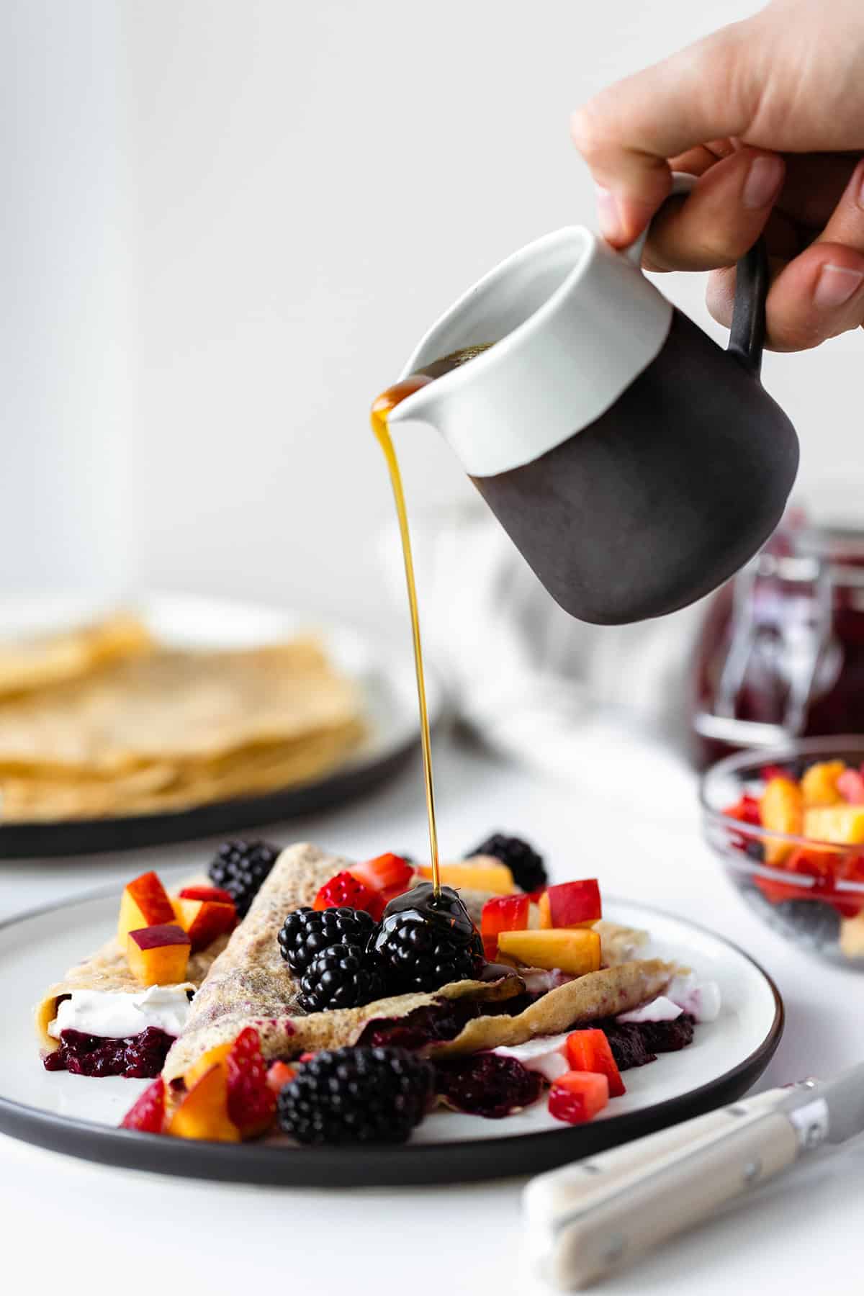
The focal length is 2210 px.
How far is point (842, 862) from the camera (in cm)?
57.1
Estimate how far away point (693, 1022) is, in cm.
52.5
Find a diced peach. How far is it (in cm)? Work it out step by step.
Location: (554, 949)
Opposite edges: (497, 944), (599, 952)
Size in pixels = √((599 - 497)² + (952 - 944)²) = 102 px
Real size ≈ 2.4 cm
Distance from the camera = focal length × real size / size in pixels = 2210 × 2.4 / 102 = 52.0 cm
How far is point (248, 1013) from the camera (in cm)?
49.2
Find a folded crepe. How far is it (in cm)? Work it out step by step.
Location: (296, 1030)
Opposite edges: (206, 980), (661, 991)
Size in pixels = √((661 - 206)² + (991 - 980)²) = 455 px
Real size ≈ 10.4 cm
Distance from the camera = focal length × real size / size in pixels = 2210 × 10.4 / 455 = 50.5 cm
